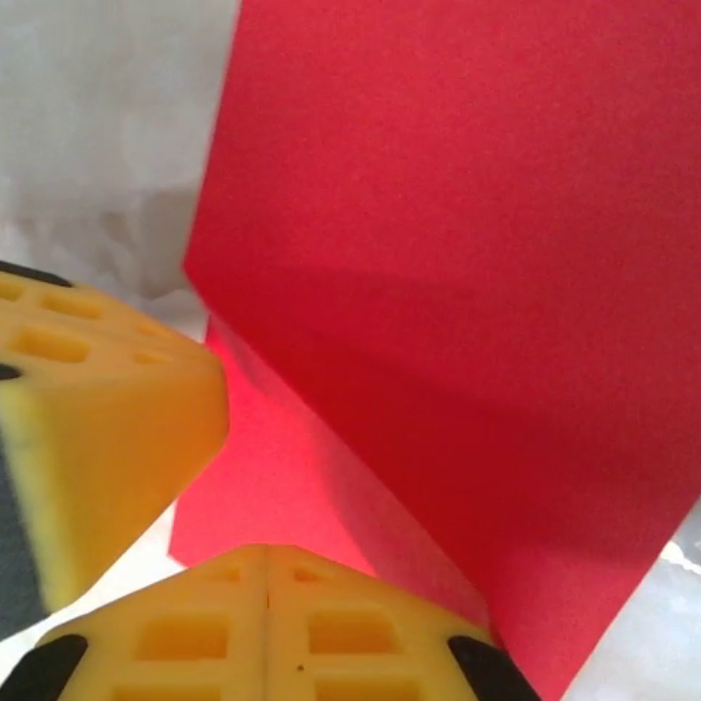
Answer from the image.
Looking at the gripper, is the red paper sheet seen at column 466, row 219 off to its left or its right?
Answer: right
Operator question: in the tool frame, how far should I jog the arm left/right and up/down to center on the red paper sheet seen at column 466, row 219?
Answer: 32 millimeters right / 52 millimeters up
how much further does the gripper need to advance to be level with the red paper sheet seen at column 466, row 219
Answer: approx. 24 millimeters
